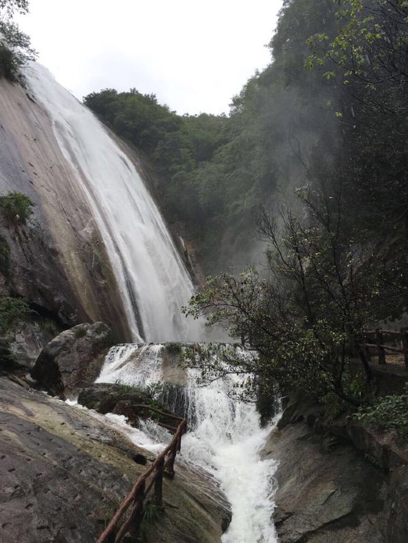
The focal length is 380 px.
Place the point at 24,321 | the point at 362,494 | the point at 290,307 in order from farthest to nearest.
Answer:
1. the point at 24,321
2. the point at 290,307
3. the point at 362,494

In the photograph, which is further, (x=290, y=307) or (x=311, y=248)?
(x=311, y=248)

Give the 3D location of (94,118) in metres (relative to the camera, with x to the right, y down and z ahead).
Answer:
(-9.33, -13.07, 32.65)

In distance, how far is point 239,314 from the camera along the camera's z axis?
7.10 meters

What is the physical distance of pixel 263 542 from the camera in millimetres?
6014

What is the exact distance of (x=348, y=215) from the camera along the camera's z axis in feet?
41.7

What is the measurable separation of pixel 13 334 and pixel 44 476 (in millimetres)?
9019

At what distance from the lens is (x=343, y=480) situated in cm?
623

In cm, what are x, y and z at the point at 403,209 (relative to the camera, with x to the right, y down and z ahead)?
(584, -182, 1115)

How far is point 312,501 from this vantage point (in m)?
6.24

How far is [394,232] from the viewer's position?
498 inches

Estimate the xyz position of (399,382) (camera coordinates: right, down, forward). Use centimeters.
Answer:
(349, 198, 680)

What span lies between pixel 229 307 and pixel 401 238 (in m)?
7.65

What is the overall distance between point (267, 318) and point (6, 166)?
1455 centimetres

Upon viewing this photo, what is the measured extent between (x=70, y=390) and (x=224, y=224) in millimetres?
20664

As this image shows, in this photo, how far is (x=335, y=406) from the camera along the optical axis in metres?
7.66

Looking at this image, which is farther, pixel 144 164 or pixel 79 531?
pixel 144 164

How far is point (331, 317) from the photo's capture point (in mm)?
7509

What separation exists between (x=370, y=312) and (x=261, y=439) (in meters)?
4.67

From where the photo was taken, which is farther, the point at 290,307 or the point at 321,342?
the point at 290,307

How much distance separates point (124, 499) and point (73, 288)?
11448 millimetres

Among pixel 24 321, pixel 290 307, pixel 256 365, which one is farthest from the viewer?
pixel 24 321

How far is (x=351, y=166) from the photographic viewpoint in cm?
1316
